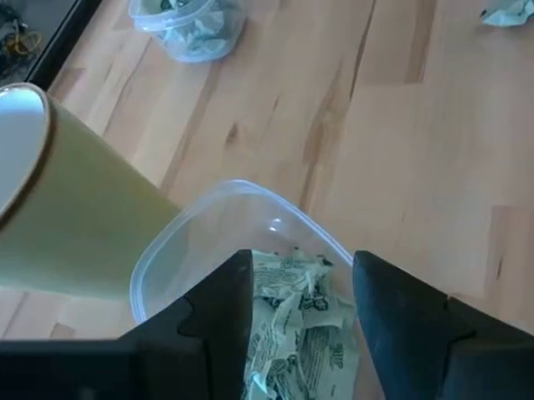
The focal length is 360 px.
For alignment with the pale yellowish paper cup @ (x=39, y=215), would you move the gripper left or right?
Easy: left.

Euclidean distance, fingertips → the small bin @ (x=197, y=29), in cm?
About 24.5 cm straight-line.

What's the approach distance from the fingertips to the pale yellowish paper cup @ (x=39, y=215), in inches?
Looks like 1.5 in.

